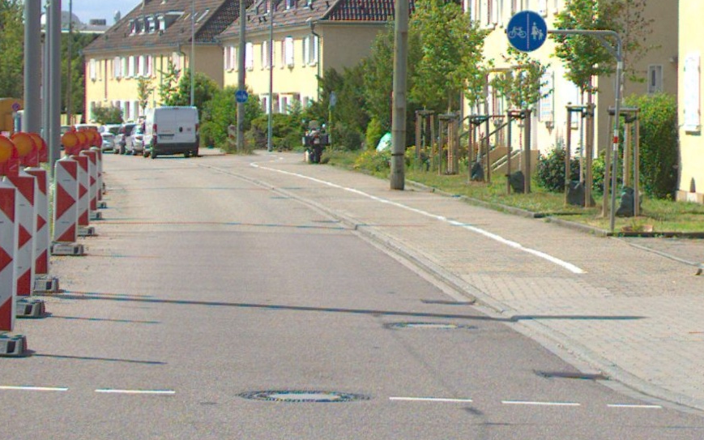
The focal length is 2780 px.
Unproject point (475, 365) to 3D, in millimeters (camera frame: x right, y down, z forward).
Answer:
(894, 1047, 20103)

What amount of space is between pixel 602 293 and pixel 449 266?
17.1 ft

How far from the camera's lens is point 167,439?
1447cm

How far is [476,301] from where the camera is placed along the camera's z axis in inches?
1093

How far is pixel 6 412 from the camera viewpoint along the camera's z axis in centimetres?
1581

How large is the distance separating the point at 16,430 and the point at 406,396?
3.17 meters

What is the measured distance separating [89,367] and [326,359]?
2222mm

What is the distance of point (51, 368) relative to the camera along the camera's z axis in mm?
18414

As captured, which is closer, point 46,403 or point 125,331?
point 46,403

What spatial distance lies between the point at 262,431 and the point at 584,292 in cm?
1342

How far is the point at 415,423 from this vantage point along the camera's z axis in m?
15.8

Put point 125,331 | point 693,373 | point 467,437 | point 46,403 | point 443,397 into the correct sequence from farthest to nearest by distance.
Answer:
point 125,331
point 693,373
point 443,397
point 46,403
point 467,437

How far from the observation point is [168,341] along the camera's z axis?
21.3 metres

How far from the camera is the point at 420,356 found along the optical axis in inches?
812

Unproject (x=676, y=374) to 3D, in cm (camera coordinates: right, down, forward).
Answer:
(230, 109, 1965)

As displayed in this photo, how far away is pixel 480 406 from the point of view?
17005 millimetres

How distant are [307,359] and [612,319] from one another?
545 cm

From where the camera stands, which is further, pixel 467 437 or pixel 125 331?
pixel 125 331

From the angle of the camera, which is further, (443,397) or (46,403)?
(443,397)

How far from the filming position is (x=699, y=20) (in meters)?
64.8

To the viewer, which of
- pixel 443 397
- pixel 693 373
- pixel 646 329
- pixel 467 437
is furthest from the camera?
pixel 646 329

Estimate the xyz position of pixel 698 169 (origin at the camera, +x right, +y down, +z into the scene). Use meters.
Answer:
(6.91, -0.99, 55.09)

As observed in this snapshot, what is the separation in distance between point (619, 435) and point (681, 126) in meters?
40.0
